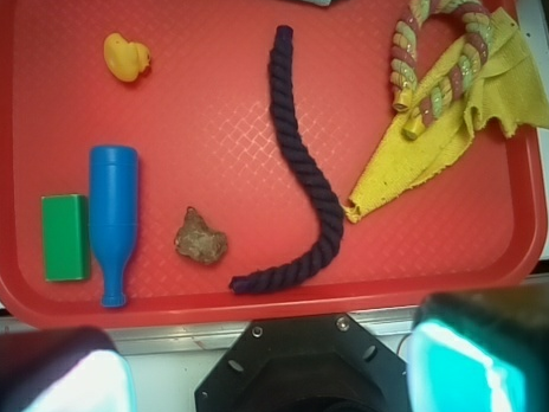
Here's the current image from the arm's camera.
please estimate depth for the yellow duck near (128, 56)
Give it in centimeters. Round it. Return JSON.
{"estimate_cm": 26}
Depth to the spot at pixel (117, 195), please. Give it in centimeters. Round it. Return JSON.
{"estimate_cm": 26}
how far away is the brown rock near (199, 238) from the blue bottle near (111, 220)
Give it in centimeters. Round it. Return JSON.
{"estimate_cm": 6}
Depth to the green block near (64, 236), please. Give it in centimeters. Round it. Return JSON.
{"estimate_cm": 27}
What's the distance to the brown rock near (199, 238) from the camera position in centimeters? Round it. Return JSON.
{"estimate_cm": 25}
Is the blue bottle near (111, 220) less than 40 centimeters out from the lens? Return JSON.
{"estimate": true}
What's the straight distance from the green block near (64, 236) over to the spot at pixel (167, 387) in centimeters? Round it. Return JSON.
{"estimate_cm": 13}
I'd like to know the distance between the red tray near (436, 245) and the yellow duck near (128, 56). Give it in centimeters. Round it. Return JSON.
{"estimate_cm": 25}
